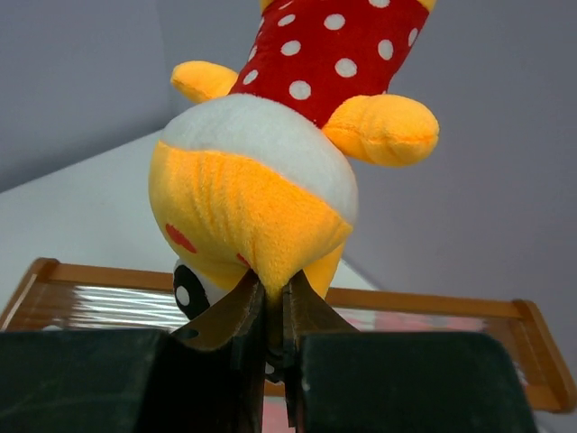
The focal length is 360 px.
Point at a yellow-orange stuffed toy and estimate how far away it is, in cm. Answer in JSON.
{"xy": [253, 187], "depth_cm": 11.6}
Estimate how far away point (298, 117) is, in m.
0.130
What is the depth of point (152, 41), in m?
0.831
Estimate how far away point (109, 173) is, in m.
0.807
